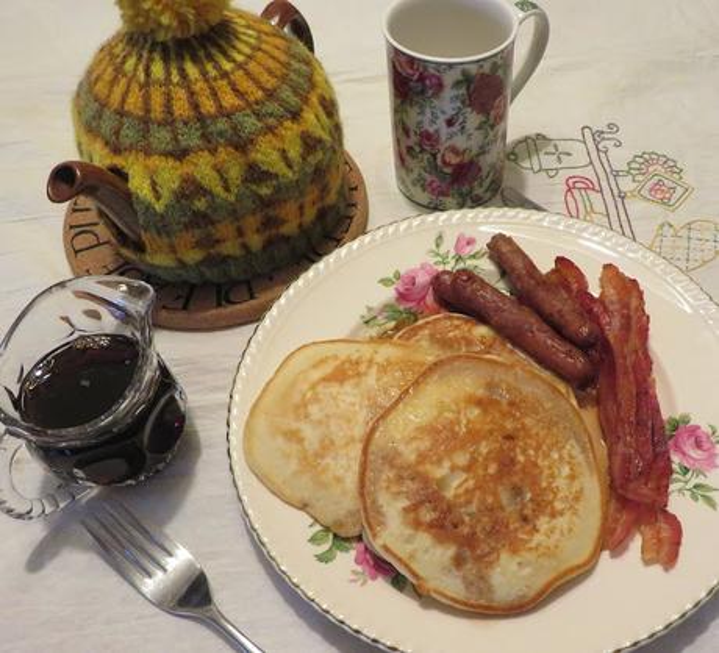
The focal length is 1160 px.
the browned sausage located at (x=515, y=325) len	10.0 centimetres
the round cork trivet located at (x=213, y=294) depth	69.4 centimetres
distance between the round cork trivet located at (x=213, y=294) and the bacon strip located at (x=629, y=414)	25.5 centimetres
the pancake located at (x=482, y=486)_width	12.2 centimetres
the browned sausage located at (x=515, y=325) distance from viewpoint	62.1 centimetres
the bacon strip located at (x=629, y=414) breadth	3.0 centimetres
